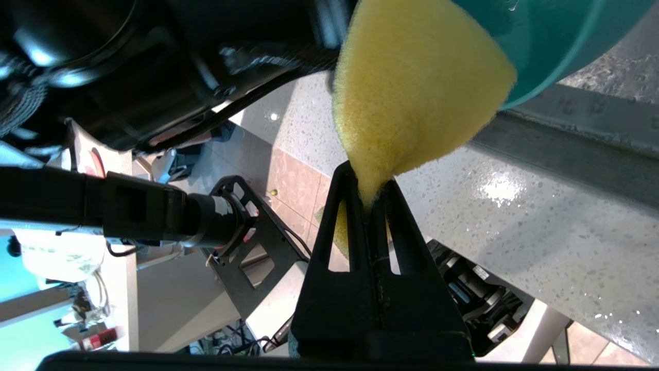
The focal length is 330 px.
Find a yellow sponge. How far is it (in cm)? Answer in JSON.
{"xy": [426, 75], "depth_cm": 10.2}
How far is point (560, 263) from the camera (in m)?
0.27
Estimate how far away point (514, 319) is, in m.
0.99
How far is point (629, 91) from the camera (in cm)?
38.8
